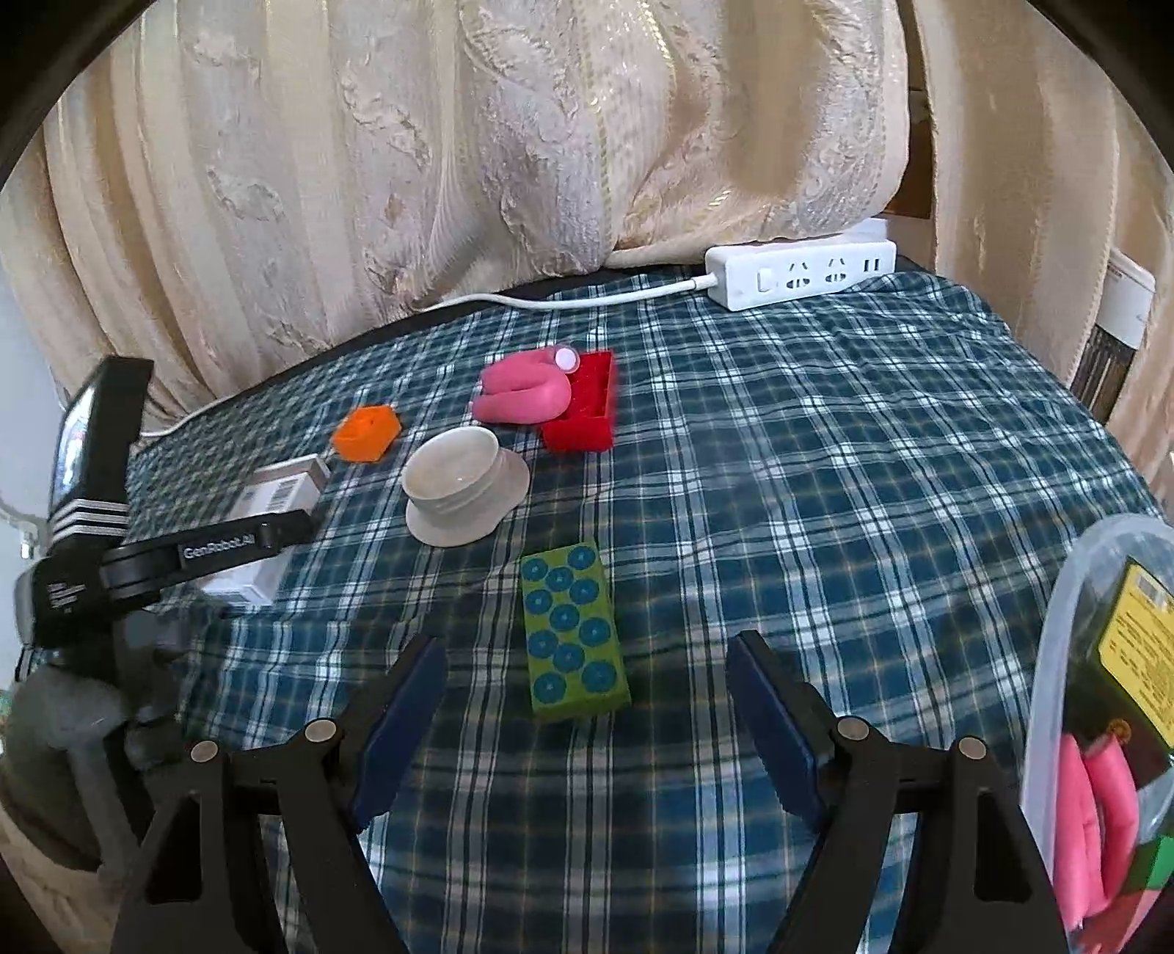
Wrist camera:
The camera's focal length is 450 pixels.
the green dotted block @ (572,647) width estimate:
1.1 inches
